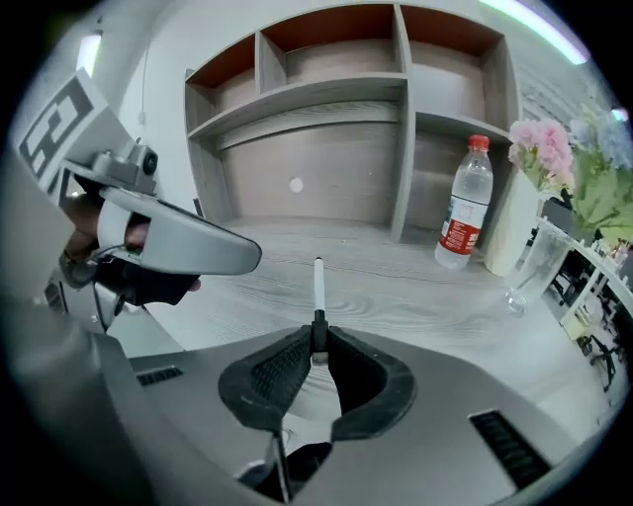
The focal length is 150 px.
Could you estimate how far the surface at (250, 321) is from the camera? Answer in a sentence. The depth of the surface at (250, 321) is 6.4 inches.
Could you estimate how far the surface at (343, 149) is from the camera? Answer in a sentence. The depth of the surface at (343, 149) is 14.0 inches.
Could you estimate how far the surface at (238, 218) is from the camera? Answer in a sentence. The depth of the surface at (238, 218) is 22.0 inches.
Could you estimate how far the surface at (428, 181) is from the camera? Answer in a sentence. The depth of the surface at (428, 181) is 12.7 inches.
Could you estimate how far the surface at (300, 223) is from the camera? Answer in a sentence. The depth of the surface at (300, 223) is 17.5 inches.
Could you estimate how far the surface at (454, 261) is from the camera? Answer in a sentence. The depth of the surface at (454, 261) is 8.3 inches.
